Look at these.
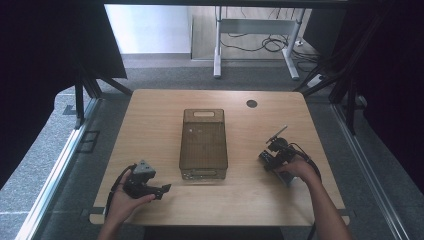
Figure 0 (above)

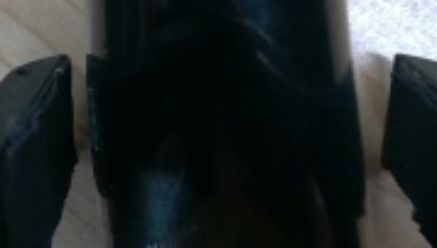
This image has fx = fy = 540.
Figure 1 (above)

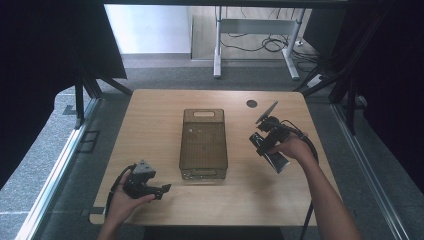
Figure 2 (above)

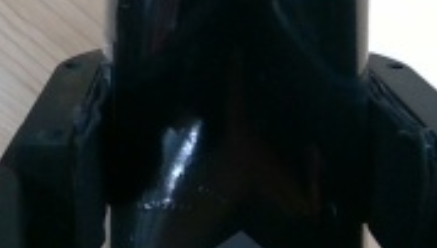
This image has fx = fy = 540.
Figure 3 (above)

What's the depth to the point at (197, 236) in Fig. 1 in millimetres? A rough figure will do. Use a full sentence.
The depth of the point at (197, 236) in Fig. 1 is 72 mm.

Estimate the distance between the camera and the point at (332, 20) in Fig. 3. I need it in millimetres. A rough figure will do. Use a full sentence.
The point at (332, 20) in Fig. 3 sits 76 mm from the camera.

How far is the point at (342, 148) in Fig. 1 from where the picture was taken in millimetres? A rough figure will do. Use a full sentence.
The image puts the point at (342, 148) in Fig. 1 at a depth of 73 mm.

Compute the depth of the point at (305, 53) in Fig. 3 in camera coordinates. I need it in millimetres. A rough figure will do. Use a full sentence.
The point at (305, 53) in Fig. 3 has a depth from the camera of 76 mm.

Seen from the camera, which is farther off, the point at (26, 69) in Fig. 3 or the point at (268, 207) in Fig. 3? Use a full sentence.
Of the point at (26, 69) in Fig. 3 and the point at (268, 207) in Fig. 3, the camera is farther from the point at (26, 69) in Fig. 3.

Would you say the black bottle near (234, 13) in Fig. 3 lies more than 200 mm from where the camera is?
No.

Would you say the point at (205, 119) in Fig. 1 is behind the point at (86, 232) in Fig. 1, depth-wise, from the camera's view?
No.

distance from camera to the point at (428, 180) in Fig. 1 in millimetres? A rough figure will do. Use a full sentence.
The camera sees the point at (428, 180) in Fig. 1 at a depth of 83 mm.

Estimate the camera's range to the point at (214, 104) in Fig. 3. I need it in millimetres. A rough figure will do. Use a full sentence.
Along the camera's viewing axis, the point at (214, 104) in Fig. 3 is 77 mm out.

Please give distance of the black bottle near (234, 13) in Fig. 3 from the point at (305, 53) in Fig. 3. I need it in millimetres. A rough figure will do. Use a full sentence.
The real-world distance between the black bottle near (234, 13) in Fig. 3 and the point at (305, 53) in Fig. 3 is approximately 12 mm.

